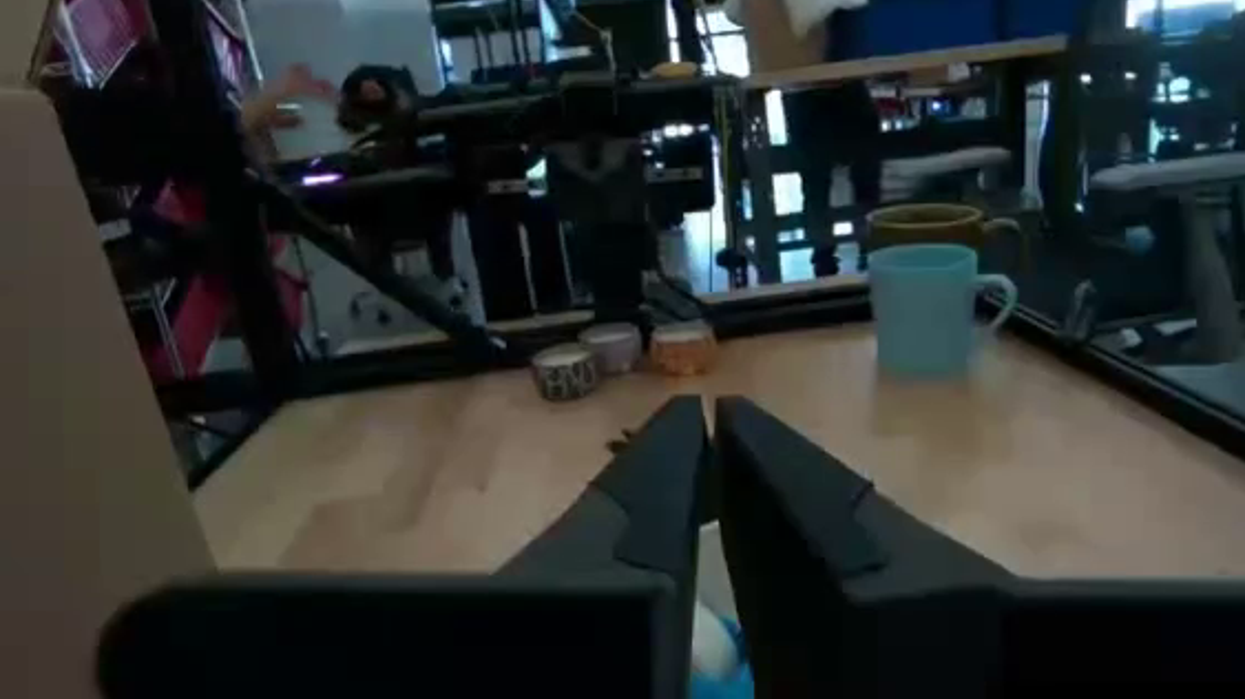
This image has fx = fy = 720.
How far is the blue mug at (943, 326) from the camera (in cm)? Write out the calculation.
Actual size ≈ 11.8 cm
Edges: (943, 244), (943, 377)
Size in the image = 377 - 244 = 133 px
Depth = focal length · actual size / size in the image = 720 · 11.8 / 133 = 63.9 cm
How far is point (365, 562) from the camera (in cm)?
43.6
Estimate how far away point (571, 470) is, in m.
0.519
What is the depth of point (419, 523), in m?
0.471
